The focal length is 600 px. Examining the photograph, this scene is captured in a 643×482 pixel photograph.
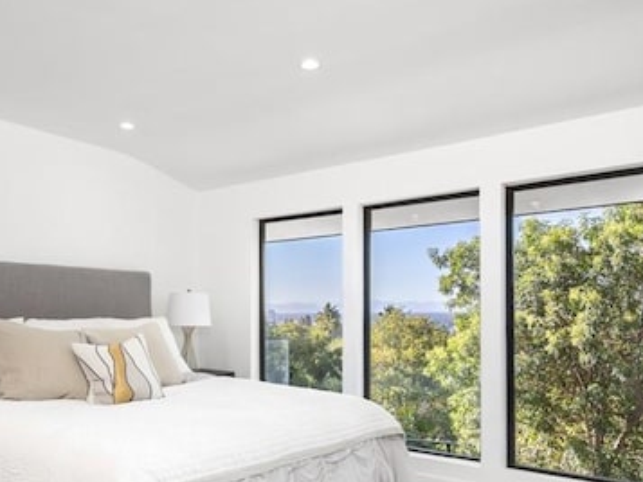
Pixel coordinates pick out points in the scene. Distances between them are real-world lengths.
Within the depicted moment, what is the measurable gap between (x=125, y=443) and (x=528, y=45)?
2.42 meters

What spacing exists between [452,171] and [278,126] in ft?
3.86

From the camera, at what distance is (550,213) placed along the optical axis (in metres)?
3.85

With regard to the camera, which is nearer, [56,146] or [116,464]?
[116,464]

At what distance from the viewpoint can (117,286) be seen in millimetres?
4308

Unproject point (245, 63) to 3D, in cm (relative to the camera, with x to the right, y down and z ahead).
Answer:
(-39, -89, 304)

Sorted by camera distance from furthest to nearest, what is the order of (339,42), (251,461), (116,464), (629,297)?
(629,297)
(339,42)
(251,461)
(116,464)

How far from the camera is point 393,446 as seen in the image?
3.18 metres

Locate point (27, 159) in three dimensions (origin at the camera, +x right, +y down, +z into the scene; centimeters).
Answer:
(-199, -55, 389)

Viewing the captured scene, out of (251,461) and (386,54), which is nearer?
(251,461)

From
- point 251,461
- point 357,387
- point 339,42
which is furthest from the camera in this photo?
point 357,387

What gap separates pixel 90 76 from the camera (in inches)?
124

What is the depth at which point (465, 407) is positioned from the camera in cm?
400

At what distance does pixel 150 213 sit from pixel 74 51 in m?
2.12

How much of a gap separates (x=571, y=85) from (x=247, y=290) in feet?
9.33

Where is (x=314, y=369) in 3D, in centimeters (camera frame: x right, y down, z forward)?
(-7, 104, 476)

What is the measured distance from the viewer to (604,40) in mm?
2828

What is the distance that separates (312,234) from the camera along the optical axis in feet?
16.1

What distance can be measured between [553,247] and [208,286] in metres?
2.81

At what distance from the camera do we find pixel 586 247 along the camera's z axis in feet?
12.3

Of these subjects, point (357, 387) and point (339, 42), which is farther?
point (357, 387)

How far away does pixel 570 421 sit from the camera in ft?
12.1

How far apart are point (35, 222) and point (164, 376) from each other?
4.82ft
